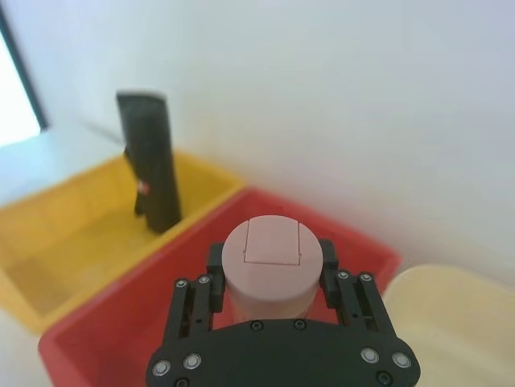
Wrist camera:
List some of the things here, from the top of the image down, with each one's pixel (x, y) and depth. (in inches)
yellow bin: [61, 245], 14.8 in
cream plastic bin: [459, 324], 10.9 in
red bin: [110, 340], 10.3 in

